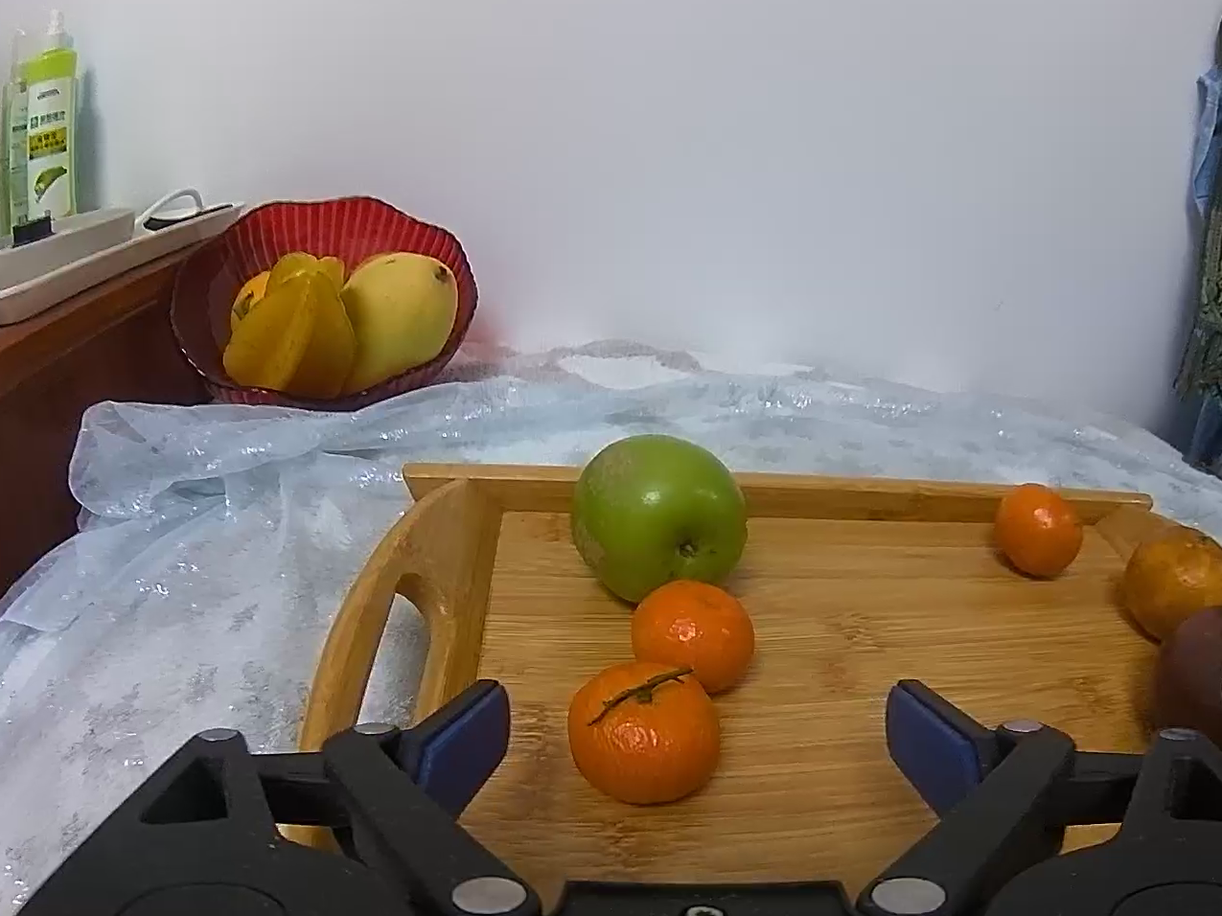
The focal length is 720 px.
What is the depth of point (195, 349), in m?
0.358
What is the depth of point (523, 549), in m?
0.272
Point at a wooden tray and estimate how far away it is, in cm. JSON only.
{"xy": [868, 583], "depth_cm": 27.9}
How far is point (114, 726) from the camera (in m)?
0.175
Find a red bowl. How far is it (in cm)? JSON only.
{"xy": [352, 229], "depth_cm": 47.0}
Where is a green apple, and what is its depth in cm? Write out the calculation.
Position in the image: (660, 515)
Endpoints: (572, 533), (742, 493)
Size in pixels = √((742 - 572)² + (533 - 493)²) = 175 px
Real size ≈ 5.7 cm
Distance = focal length · real size / size in pixels = 720 · 5.7 / 175 = 23.5 cm
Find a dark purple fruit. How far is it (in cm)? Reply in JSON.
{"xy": [1193, 657], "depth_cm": 19.6}
